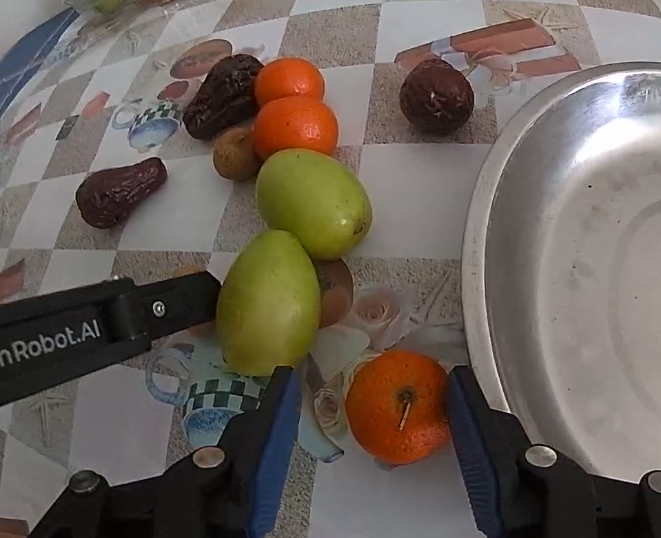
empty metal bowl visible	yes
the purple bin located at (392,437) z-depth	no purple bin in this image
